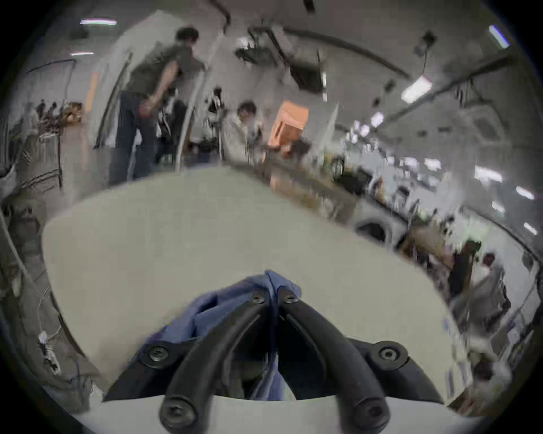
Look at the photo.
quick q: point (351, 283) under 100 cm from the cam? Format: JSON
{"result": true}
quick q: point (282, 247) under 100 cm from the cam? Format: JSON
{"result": true}
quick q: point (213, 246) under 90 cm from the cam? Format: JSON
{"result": true}
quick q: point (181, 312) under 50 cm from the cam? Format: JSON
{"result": true}
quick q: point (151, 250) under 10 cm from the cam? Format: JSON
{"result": false}
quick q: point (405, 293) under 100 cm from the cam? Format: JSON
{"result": true}
